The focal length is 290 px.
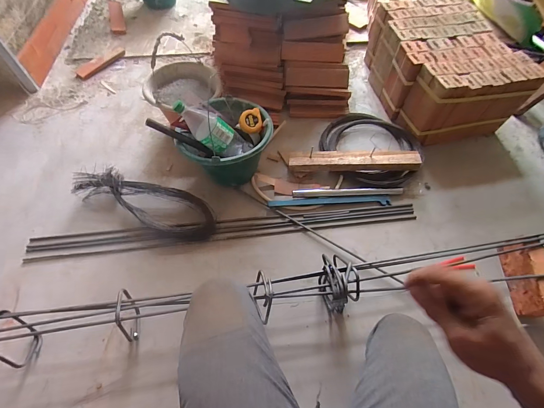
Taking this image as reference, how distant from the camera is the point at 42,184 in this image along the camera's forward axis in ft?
3.16

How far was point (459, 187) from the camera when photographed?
3.112ft

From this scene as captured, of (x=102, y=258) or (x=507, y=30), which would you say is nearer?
(x=102, y=258)

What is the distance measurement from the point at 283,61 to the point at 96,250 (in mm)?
871

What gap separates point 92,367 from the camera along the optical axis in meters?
0.68

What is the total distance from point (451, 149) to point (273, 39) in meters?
0.72

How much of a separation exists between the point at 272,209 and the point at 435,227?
0.49m

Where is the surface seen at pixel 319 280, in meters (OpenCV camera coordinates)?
(0.127, 0.202, 0.772)

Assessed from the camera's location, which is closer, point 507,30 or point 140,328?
point 140,328

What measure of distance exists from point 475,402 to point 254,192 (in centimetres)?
74.4

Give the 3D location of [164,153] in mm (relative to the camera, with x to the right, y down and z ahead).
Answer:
(-378, -177, 1029)

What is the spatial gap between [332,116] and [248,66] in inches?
14.23

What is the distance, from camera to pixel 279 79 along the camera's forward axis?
107.8 centimetres

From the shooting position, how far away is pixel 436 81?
0.85 m

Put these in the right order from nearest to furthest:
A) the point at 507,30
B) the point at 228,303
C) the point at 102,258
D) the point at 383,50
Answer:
the point at 228,303 < the point at 102,258 < the point at 383,50 < the point at 507,30

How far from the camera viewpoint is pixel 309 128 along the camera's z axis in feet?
3.47

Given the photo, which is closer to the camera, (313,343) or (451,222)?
(313,343)

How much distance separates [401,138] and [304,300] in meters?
0.65

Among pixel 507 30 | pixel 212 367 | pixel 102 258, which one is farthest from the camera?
pixel 507 30

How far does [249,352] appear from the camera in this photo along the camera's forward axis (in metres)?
0.47

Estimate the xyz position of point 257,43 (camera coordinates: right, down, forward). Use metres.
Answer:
(-0.052, -0.570, 1.033)

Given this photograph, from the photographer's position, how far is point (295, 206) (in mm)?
895

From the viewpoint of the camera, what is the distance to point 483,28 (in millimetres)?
958
